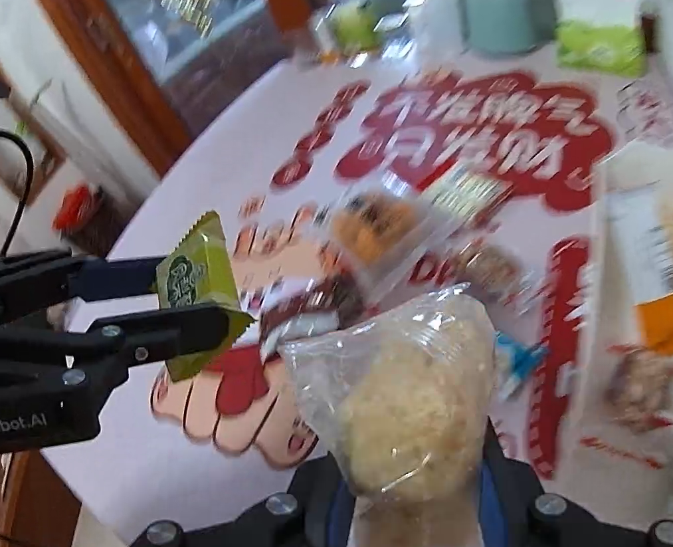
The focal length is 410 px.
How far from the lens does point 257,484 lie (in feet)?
0.930

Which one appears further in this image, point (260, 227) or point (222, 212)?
point (222, 212)

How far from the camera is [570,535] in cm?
5.4

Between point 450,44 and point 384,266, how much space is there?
48.6 centimetres

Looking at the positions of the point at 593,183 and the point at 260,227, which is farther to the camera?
the point at 260,227

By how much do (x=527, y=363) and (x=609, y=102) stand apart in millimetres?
394

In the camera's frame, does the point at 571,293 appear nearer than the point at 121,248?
Yes

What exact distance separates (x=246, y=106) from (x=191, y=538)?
2.575 ft

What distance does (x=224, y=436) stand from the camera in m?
0.321

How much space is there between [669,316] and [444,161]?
28.5 centimetres

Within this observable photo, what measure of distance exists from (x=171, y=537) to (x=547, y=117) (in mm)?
516

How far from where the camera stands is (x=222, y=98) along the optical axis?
161.7cm

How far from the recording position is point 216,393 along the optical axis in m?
0.351

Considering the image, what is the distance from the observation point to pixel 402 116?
0.511 m

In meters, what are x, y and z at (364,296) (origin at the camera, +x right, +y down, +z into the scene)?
(0.023, 0.018, 0.330)

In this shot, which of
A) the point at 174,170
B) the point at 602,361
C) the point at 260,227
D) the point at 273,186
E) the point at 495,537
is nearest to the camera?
the point at 495,537

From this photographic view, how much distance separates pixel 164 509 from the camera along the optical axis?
299mm

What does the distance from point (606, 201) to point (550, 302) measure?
0.302 ft

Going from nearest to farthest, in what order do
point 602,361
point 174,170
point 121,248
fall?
point 602,361, point 121,248, point 174,170

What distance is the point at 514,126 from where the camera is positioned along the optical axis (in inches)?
16.80

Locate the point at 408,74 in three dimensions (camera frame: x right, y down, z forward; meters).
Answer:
(0.101, -0.324, 0.593)

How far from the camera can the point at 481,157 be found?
408 mm

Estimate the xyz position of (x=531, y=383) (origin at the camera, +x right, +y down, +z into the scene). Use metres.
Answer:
(0.134, 0.075, 0.251)
